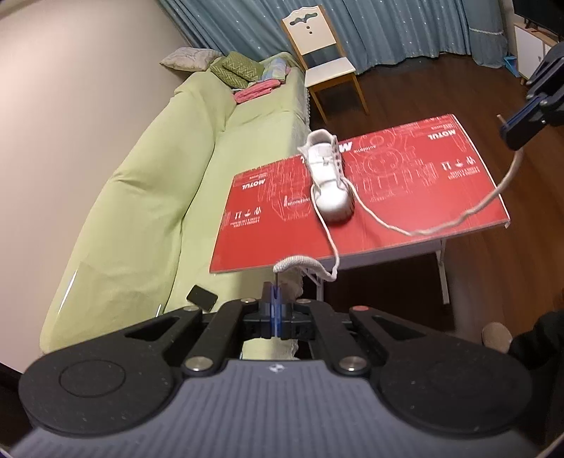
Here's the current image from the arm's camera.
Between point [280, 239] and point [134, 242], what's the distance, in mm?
796 mm.
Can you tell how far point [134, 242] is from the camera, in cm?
112.7 cm.
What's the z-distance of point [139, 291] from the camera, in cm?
105.6 cm.
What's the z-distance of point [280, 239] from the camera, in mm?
726 mm.
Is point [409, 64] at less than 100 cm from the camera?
No.
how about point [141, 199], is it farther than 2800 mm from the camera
No.
